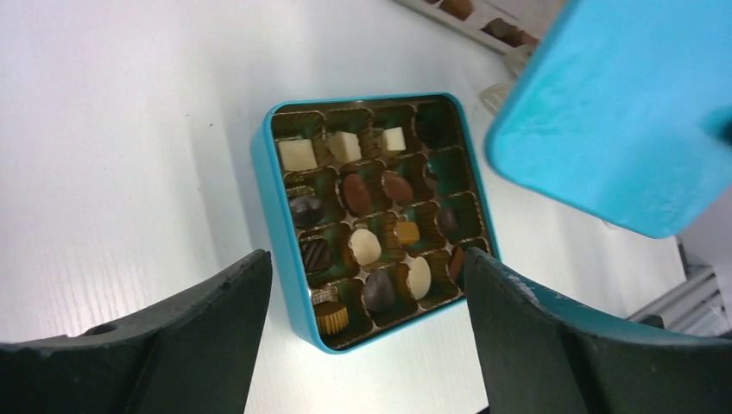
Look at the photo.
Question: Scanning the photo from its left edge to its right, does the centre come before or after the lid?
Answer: Before.

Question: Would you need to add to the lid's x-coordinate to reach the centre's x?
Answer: No.

